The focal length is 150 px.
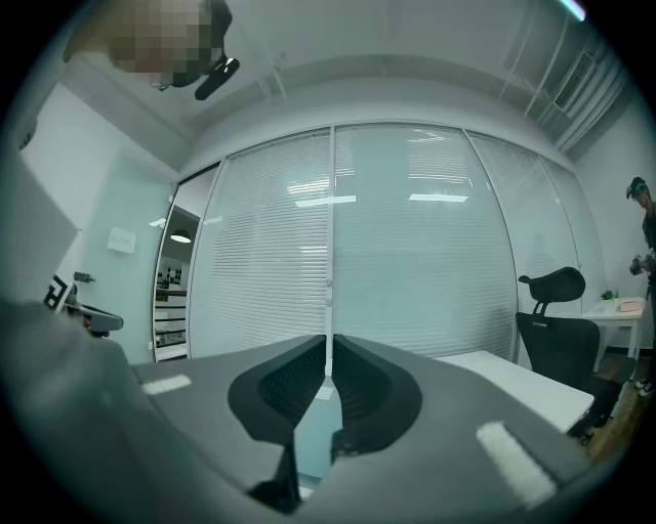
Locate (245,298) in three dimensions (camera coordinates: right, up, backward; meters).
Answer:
(-0.497, -0.232, -0.828)

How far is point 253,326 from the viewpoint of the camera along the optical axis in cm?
78.0

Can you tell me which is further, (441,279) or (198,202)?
(198,202)

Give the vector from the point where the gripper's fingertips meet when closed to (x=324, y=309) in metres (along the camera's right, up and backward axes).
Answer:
(-0.022, -0.194, -0.626)

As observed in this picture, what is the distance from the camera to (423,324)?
2.064 feet

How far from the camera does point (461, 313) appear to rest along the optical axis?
598 mm

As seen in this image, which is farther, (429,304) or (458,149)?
(458,149)

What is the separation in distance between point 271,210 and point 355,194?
52.7 cm

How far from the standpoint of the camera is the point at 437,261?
67.2cm

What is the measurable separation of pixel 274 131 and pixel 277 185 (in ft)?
2.102

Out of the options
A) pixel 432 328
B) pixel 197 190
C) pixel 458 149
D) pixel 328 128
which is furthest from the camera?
pixel 197 190

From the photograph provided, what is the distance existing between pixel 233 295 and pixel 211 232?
1.784ft

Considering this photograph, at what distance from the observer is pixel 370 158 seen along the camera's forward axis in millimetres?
862

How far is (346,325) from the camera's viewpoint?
0.698 meters

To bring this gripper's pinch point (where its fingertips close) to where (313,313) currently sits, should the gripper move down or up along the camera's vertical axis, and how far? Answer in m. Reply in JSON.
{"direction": "down", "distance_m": 0.219}

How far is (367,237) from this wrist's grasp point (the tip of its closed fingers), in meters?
0.703

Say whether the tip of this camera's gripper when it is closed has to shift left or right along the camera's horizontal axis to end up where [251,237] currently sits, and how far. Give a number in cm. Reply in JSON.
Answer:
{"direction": "left", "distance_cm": 48.9}

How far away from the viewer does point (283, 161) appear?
1016 millimetres

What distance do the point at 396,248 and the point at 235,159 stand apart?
1.555 m

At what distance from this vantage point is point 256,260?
0.867 metres

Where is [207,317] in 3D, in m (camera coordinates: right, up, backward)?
(-0.830, -0.399, -0.851)

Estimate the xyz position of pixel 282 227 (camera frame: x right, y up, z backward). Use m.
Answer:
(-0.283, 0.184, -0.881)

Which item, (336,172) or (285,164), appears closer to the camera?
(336,172)

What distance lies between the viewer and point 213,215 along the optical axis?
1042 millimetres

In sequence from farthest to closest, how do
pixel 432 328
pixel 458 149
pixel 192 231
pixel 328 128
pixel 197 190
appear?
pixel 192 231 → pixel 197 190 → pixel 328 128 → pixel 458 149 → pixel 432 328

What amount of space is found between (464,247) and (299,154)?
1210 mm

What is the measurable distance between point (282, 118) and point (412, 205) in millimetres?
1407
